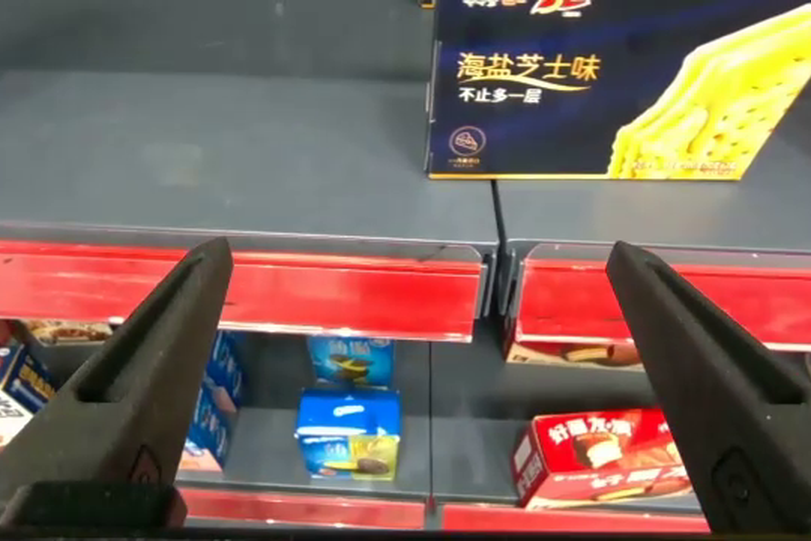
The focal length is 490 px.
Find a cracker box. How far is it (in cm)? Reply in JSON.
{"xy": [592, 89], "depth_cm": 21.0}
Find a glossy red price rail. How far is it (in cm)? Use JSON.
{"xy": [385, 298], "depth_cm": 22.6}
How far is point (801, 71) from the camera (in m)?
0.202
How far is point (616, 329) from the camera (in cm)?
22.5
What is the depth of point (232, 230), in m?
0.225
